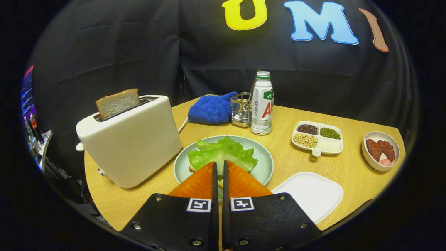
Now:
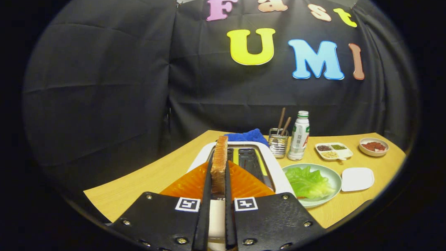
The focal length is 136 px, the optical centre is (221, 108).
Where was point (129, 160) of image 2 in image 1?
hidden
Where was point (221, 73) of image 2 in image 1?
[220, 41]
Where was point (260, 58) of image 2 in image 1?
[254, 22]
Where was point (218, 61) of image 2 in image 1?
[216, 30]
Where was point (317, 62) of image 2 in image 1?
[321, 22]
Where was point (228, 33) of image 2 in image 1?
[223, 4]
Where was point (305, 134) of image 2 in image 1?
[264, 101]
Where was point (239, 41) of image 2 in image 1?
[233, 9]
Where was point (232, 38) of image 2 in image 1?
[226, 8]
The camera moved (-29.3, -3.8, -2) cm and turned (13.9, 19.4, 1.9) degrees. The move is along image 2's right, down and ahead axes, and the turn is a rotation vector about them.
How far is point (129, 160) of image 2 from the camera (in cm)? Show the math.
In image 1: hidden, so can't triangulate
Estimated depth ≈ 65.4 cm
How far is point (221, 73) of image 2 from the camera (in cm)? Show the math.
In image 1: (220, 41)
Lens distortion: too large to triangulate
Estimated depth ≈ 83.1 cm
